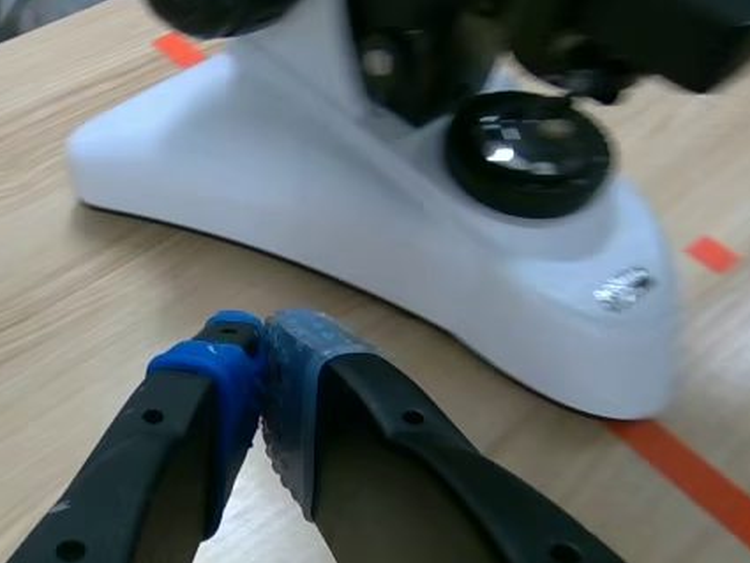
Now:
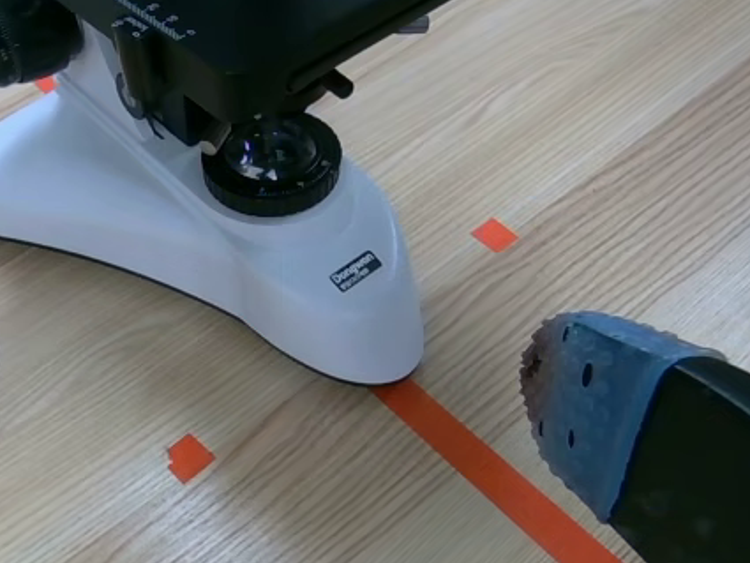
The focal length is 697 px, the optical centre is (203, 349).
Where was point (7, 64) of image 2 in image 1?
[225, 11]
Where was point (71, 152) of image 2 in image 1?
[257, 125]
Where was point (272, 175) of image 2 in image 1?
[544, 169]
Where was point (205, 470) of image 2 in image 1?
hidden
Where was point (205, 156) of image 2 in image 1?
[446, 140]
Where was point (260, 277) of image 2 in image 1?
[515, 288]
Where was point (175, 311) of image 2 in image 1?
[361, 318]
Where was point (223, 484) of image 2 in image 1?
hidden
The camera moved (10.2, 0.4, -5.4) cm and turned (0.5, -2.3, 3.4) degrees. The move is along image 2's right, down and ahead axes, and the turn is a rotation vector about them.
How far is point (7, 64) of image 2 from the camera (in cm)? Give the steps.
Same point in image 1: (225, 11)
Lens distortion: small
Corrected for the turn = (225, 11) rotated by (-0.5, 2.3, -3.4) degrees = (233, 16)
Shift in x = 233 - 7 = 226 px
Pixels from centre = 233 - 203 = 30 px
Depth = (focal length × move right - pixels from centre × move ahead) / shift = (697 × 10.2 - 30 × (-5.4)) / 226 = (7109.4 - (-162)) / 226 = 7271.4 / 226 = 32.2 cm
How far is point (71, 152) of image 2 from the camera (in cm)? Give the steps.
Same point in image 1: (257, 125)
Lens distortion: small
Corrected for the turn = (257, 125) rotated by (-0.5, 2.3, -3.4) degrees = (272, 127)
Shift in x = 272 - 71 = 201 px
Pixels from centre = 272 - 203 = 69 px
Depth = (focal length × move right - pixels from centre × move ahead) / shift = (697 × 10.2 - 69 × (-5.4)) / 201 = (7109.4 - (-372.6)) / 201 = 7482 / 201 = 37.2 cm
